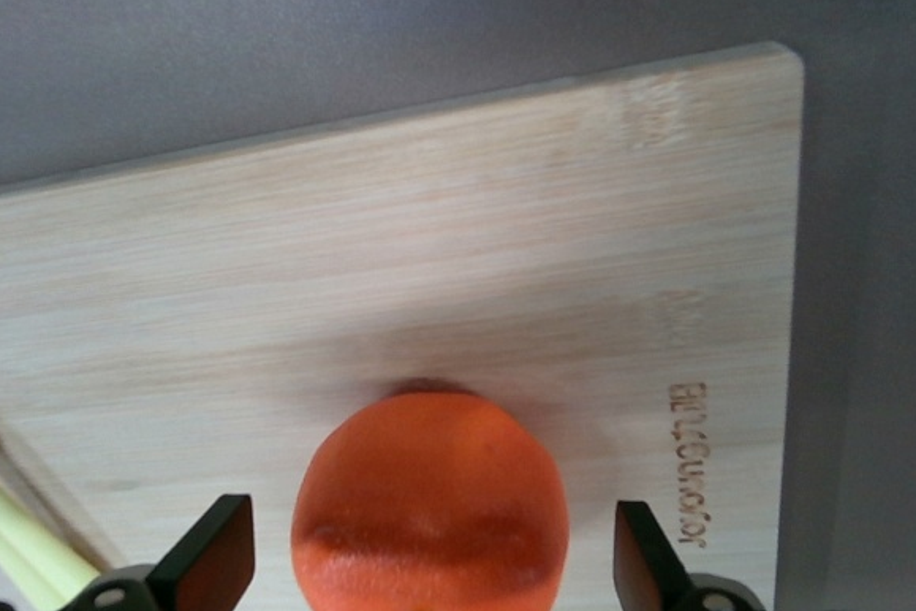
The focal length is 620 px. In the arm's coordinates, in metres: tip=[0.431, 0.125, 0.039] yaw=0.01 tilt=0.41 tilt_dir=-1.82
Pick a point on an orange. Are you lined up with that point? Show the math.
Orange: pixel (431, 526)
Where the gripper would land: (434, 533)
Offset right in the picture: about 0.003 m
Offset up in the picture: about 0.022 m
Picture right, in the arm's axes = (cos(yaw), sin(yaw)) = (cos(0.01), sin(0.01)) = (1.000, 0.010)
Picture up, in the arm's axes = (-sin(yaw), cos(yaw)) = (-0.010, 1.000)
Move = offset right * picture right + offset up * picture up = 0.003 * (1.000, 0.010) + 0.022 * (-0.010, 1.000) = (0.003, 0.022) m
New position = tip + move = (0.431, 0.125) + (0.003, 0.022) = (0.434, 0.147) m
Distance to move = sqrt(0.003^2 + 0.022^2) = 0.022 m
Lined up (within 0.02 m)? 0.022 >= 0.02, so no
